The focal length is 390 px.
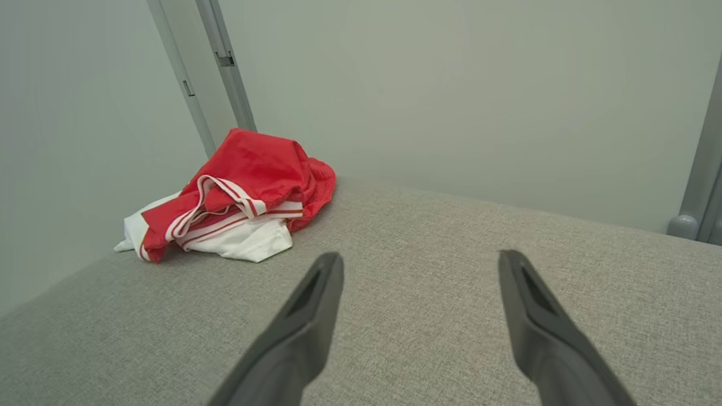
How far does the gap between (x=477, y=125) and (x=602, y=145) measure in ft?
0.634

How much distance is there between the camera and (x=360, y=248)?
35.7cm

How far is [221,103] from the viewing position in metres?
0.937

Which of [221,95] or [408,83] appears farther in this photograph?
[221,95]

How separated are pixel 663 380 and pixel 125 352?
0.354 metres

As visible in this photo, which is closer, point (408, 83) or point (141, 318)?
point (141, 318)

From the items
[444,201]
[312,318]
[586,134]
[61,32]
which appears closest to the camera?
[312,318]

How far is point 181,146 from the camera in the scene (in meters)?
0.862

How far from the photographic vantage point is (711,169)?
47.8cm

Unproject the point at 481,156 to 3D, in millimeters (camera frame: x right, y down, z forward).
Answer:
(209, -81, 668)

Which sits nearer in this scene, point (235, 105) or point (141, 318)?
point (141, 318)

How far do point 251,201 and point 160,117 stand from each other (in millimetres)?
562

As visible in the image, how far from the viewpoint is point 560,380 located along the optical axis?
66 mm

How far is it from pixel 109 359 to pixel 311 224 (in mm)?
200

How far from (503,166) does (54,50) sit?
739 millimetres

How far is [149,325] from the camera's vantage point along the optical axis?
12.58 inches

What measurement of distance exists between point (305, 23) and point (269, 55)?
12.3 centimetres

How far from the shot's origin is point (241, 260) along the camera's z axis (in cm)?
37.6

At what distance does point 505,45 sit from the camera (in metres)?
0.569

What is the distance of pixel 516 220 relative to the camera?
0.372 metres

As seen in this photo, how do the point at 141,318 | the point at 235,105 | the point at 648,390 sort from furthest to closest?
the point at 235,105 > the point at 141,318 > the point at 648,390

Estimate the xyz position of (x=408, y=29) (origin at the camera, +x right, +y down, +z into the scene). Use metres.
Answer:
(0.079, -0.277, 0.644)

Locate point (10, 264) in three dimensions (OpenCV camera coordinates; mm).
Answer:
(-533, 94, 640)
